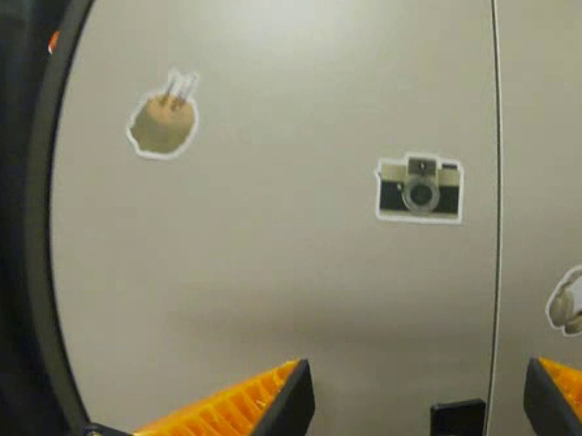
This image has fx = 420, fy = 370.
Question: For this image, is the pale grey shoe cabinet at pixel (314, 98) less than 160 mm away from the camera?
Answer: nope

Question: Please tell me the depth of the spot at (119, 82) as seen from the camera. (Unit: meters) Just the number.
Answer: 0.197

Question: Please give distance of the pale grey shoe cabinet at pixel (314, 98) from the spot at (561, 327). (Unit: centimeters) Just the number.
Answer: 20.7

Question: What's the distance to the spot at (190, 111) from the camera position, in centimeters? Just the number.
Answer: 19.8

